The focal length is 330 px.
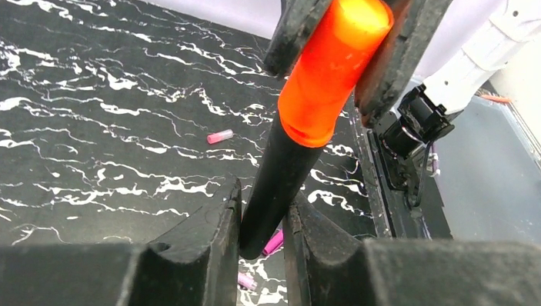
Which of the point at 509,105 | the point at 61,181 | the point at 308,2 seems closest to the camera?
the point at 308,2

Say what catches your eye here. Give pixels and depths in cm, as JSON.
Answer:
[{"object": "black pen", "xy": [276, 187], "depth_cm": 10.2}]

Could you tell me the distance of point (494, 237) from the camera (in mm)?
607

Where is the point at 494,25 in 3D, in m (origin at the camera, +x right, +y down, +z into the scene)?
(0.287, -0.163, 0.420)

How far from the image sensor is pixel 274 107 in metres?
0.592

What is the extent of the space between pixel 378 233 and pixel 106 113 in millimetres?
435

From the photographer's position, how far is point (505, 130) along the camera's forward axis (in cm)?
87.7

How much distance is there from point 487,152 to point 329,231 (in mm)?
846

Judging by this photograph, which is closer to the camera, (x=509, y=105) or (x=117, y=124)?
(x=117, y=124)

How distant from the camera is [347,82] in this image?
73 mm

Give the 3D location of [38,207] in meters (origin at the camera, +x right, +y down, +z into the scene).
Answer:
(-0.251, 0.059, 0.356)

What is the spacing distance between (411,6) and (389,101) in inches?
0.74

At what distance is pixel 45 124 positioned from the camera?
0.412 metres

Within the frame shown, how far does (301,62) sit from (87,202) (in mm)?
380

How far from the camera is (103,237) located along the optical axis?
36.3 centimetres

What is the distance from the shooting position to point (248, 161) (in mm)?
500

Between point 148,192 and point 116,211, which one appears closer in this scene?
point 116,211

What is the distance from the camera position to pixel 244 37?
2.243 ft
